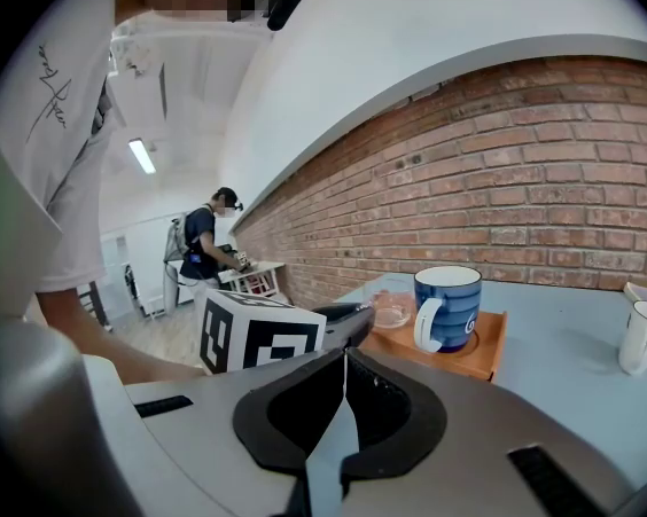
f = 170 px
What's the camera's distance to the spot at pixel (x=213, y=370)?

About 0.097 metres.

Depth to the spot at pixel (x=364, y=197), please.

0.762 metres from the camera.

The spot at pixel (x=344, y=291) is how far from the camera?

It's 1.048 metres away.

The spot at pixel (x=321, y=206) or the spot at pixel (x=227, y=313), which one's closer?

The spot at pixel (x=227, y=313) is in front.

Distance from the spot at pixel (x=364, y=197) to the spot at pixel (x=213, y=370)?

They're about 0.799 metres apart.

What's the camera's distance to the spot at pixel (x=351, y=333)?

About 0.169 metres from the camera.

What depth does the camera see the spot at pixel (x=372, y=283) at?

Roughly 0.642 metres.

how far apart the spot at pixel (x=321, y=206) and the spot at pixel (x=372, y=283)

Around 0.605 metres.

